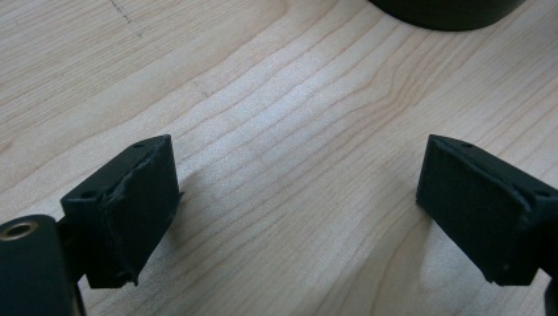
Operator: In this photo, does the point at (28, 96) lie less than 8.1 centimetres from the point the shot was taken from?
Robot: nope
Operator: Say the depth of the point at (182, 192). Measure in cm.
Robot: 9.9 centimetres
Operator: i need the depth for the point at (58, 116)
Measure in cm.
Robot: 11.0 centimetres
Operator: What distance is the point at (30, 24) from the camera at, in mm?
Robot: 130 millimetres
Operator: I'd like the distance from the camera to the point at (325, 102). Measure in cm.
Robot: 11.4 centimetres
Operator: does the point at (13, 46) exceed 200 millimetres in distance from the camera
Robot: nope
